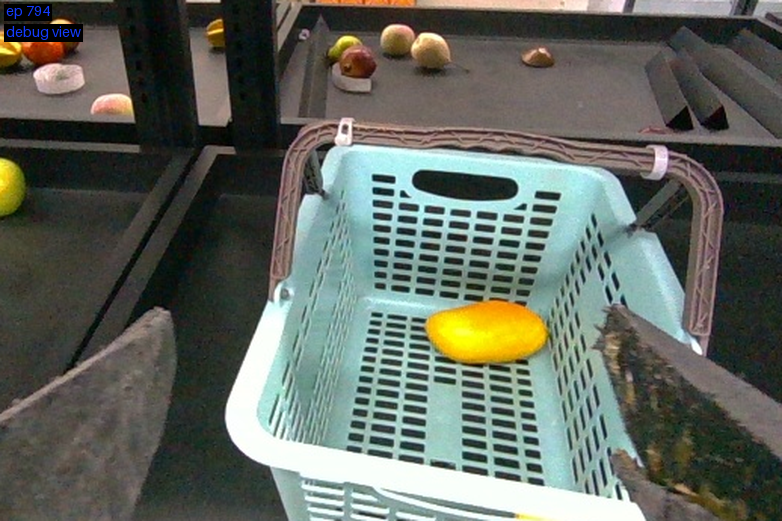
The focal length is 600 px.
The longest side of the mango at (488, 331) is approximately 12.1 cm.
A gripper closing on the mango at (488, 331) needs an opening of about 6.3 cm.
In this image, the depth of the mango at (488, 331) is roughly 60.2 cm.
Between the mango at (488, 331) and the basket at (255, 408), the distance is 32.0 cm.
